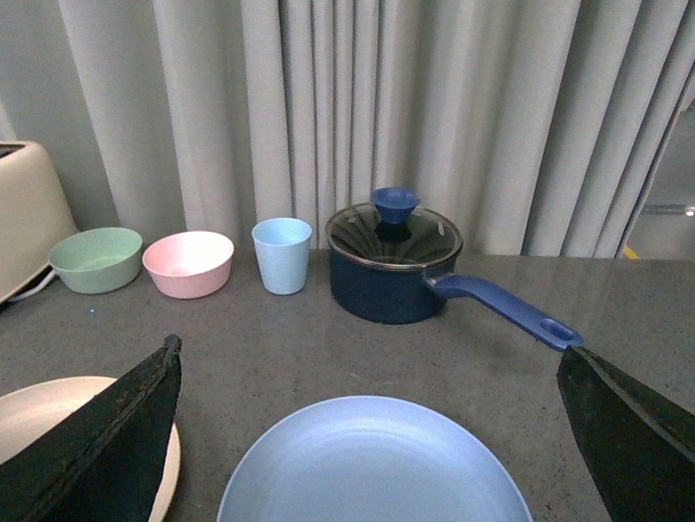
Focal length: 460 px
[request] Give the lateral move that would center the gripper on the round matte light blue plate at (373, 462).
A) right: 3cm
B) left: 3cm
[reply] A
[request] In gripper-forward terms, how far away is the round matte light blue plate at (373, 462) from the tips?
A) 17cm
B) 6cm
C) 10cm
D) 4cm
[reply] A
[request] How much should the hand move up or down, in its own frame, to line up with the round matte light blue plate at (373, 462)?
A) up: 27cm
B) down: 27cm
[reply] B
